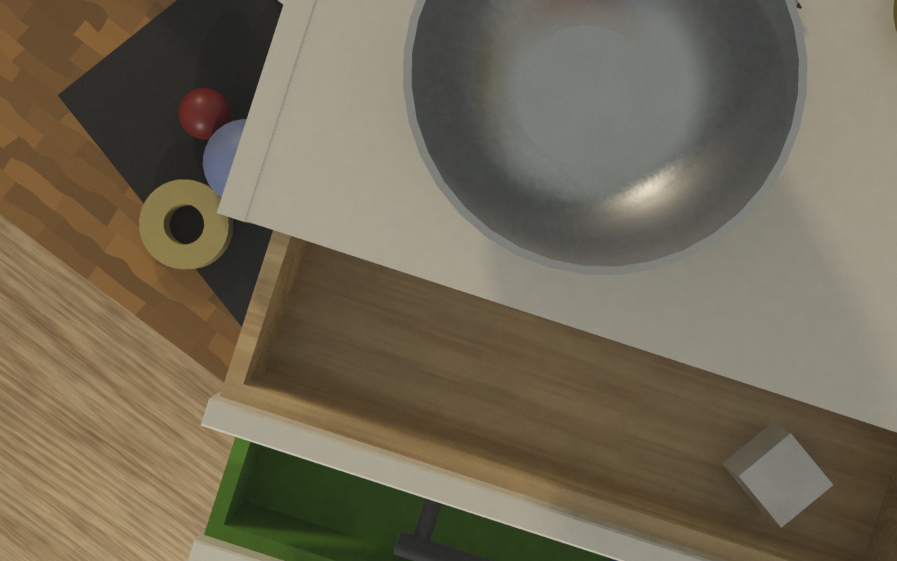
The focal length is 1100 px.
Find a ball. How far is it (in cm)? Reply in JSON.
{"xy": [203, 113], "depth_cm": 83.9}
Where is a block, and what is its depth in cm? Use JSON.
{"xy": [777, 474], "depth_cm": 49.5}
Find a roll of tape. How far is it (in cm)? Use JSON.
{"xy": [162, 234], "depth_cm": 86.1}
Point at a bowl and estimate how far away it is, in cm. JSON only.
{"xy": [605, 120], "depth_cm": 43.7}
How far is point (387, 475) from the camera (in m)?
0.457
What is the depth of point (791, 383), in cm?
44.3
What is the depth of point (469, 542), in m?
0.612
